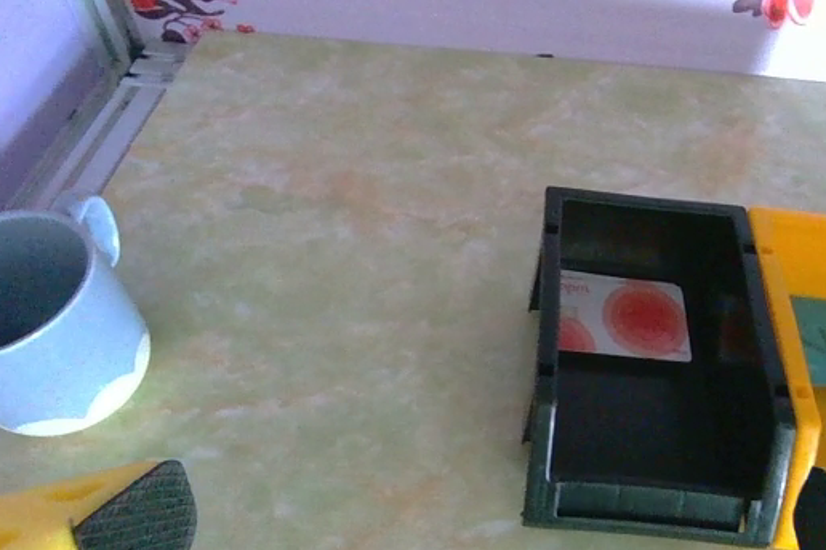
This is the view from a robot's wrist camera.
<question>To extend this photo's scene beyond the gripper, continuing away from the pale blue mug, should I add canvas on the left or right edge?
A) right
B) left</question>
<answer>A</answer>
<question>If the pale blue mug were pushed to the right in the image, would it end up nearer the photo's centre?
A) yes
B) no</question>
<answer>A</answer>
